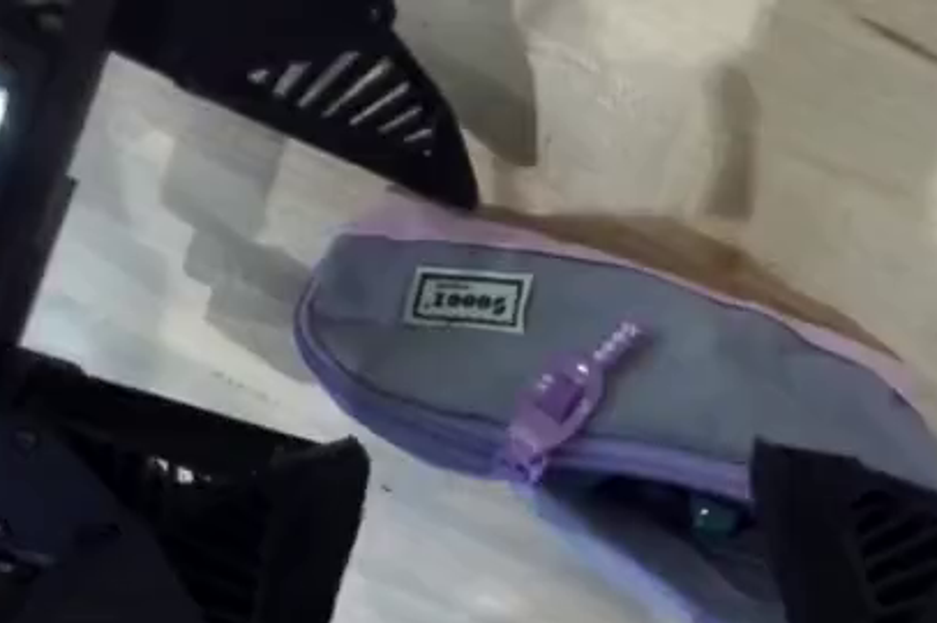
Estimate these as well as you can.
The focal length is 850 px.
object length the small white label (centimetres):
3.8
Distance (the small white label at [458, 298], the bag at [580, 379]) (centimetres):
5.7
lens-to-small white label distance (centimetres):
26.7
depth to the bag (centimetres):
23.4
